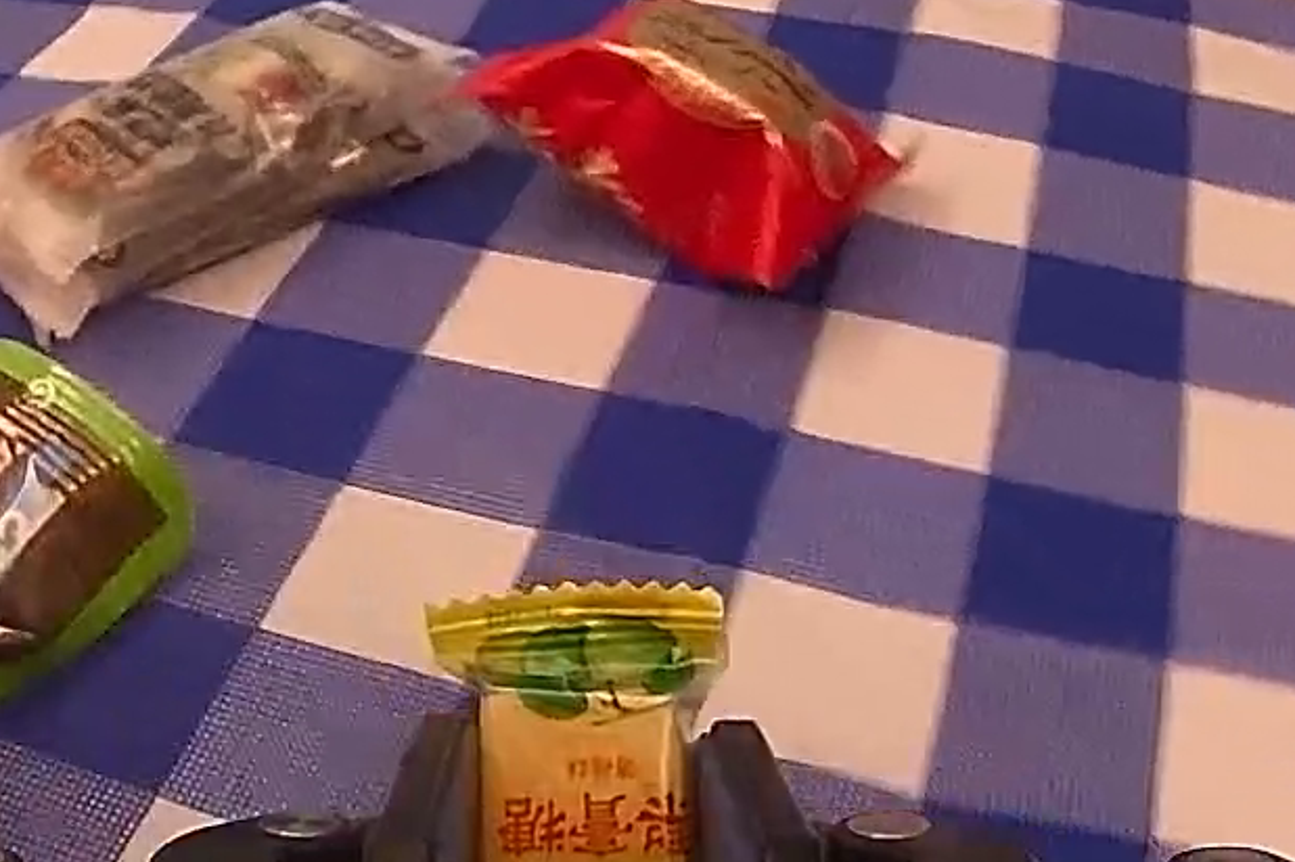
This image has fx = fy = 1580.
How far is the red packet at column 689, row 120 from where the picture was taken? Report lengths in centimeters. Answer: Around 23.2 cm.
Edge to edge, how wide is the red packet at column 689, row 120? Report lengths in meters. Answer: Around 0.034 m.
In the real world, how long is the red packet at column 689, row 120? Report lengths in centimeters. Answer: Around 4.9 cm.
